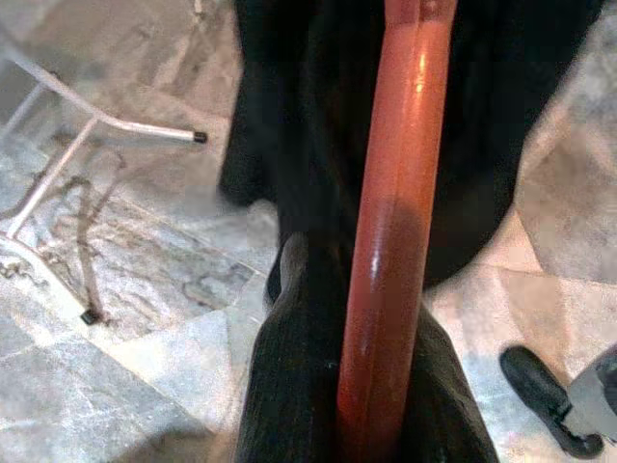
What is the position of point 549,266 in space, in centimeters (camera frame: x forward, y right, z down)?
(71.9, 43.2, 6.7)

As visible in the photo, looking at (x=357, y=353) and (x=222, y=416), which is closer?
(x=357, y=353)

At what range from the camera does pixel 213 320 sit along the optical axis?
0.777 metres

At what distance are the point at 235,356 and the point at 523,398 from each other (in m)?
0.517

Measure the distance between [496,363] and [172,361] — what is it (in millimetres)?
606

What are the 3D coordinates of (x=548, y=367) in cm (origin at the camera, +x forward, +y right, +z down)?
(68.8, 41.2, 24.2)

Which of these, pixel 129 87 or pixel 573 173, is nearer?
pixel 573 173

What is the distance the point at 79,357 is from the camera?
2.642 ft

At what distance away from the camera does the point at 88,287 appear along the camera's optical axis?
2.812ft

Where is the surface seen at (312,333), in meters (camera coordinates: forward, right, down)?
(0.063, 0.000, 0.017)

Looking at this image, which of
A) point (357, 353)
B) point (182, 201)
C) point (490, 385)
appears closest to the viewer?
point (357, 353)

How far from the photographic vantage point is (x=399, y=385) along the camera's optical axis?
55mm

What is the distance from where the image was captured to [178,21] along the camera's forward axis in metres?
1.079

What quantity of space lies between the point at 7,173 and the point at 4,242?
33.5 centimetres

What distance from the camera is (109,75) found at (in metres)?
1.051

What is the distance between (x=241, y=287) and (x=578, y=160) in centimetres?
70.5

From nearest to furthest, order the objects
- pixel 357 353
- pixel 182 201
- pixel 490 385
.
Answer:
pixel 357 353 < pixel 490 385 < pixel 182 201

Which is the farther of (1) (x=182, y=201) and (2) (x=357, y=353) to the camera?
(1) (x=182, y=201)

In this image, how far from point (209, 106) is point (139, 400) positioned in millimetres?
669

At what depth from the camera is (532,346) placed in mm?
703

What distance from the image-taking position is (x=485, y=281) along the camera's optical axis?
0.733 metres

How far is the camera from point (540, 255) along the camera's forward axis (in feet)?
2.387

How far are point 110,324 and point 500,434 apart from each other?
77.3 cm
